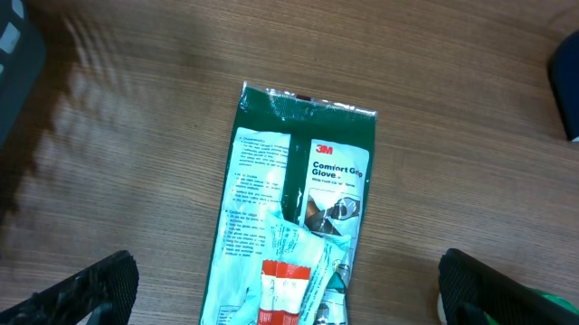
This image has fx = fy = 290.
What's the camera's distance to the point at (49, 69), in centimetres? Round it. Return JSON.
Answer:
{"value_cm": 27}
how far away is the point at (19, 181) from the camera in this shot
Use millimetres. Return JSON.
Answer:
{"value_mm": 248}
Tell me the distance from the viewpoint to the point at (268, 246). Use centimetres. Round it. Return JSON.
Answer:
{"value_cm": 23}
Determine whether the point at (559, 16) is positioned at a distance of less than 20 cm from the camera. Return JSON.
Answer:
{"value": false}
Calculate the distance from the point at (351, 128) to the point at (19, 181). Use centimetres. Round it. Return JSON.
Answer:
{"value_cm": 30}
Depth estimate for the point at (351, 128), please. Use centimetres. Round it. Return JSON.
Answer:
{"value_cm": 29}
